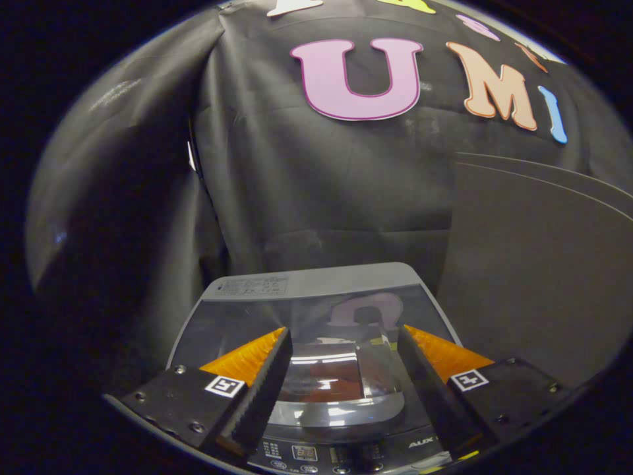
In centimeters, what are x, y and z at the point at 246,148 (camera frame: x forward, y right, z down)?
(40.7, -15.5, -21.6)

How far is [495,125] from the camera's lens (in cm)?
31.5

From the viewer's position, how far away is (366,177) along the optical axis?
41.7 cm

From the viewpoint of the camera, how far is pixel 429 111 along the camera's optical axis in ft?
1.091

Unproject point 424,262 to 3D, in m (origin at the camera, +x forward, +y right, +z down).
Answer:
(0.460, 0.252, 0.066)

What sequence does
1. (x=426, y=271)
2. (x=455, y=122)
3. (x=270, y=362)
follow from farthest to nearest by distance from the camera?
(x=426, y=271), (x=455, y=122), (x=270, y=362)

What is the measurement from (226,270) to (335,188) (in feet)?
1.084

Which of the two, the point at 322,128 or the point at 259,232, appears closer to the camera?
the point at 322,128

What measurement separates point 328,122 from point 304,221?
0.248 m

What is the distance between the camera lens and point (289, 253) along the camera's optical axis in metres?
0.500

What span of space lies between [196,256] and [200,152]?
0.853 feet

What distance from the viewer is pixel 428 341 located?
103 mm

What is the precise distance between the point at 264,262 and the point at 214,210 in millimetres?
186

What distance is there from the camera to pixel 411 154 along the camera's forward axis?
0.385 metres

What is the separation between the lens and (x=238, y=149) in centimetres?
40.2

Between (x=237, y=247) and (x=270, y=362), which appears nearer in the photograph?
(x=270, y=362)

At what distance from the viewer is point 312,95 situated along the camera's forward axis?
0.351 meters
